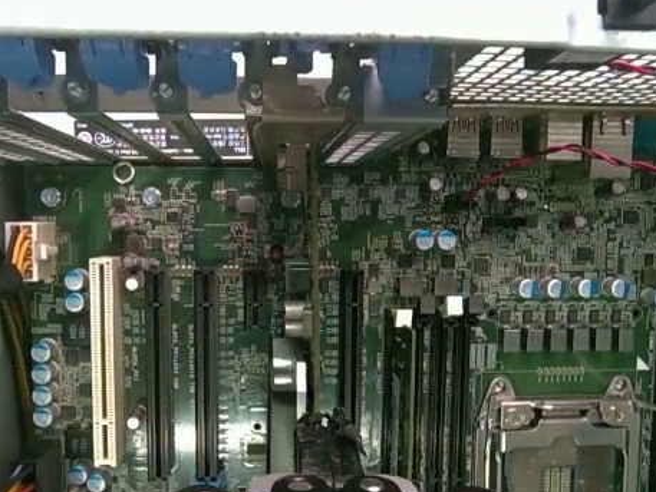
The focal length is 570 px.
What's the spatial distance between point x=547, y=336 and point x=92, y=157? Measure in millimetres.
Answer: 204 mm
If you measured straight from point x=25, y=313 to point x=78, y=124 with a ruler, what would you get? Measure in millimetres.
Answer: 110 mm
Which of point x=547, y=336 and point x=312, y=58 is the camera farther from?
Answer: point x=547, y=336
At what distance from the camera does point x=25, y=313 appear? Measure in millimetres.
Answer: 225 mm
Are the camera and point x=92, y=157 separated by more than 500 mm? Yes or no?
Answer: no
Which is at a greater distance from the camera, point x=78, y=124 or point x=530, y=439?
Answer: point x=530, y=439
